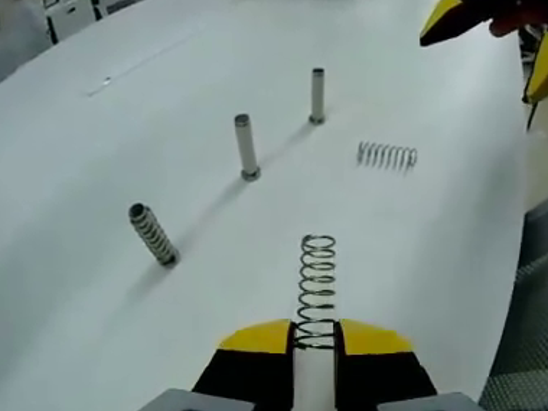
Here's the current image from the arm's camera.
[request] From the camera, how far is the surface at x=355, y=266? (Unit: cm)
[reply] Close to 20.0 cm.
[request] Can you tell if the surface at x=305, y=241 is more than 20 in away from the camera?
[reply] No
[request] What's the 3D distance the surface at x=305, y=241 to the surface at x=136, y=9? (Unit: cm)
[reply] Best guess: 100.1 cm.
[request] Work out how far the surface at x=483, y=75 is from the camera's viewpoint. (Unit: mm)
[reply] 358 mm, roughly.
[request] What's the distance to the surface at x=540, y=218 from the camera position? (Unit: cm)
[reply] It's about 18.8 cm away.
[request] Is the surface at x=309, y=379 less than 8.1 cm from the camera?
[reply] No
